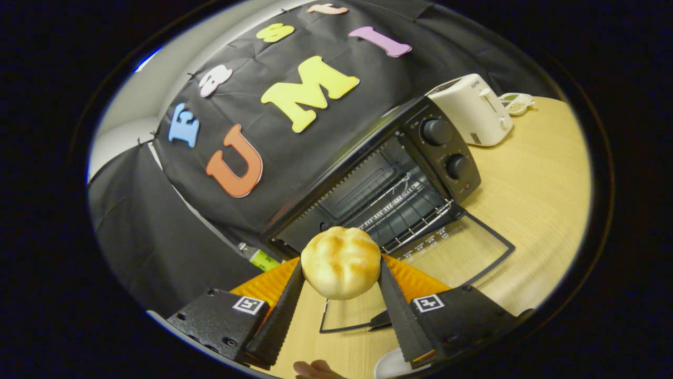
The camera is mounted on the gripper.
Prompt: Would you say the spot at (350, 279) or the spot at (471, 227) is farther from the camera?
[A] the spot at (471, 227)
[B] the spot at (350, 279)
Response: A

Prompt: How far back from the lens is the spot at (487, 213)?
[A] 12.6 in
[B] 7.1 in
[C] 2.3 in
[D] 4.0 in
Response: B

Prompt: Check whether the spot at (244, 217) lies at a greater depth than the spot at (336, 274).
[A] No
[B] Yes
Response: B

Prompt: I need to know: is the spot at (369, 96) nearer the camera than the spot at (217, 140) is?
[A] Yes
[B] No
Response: A

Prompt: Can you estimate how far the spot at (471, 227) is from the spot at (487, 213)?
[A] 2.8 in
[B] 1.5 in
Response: B

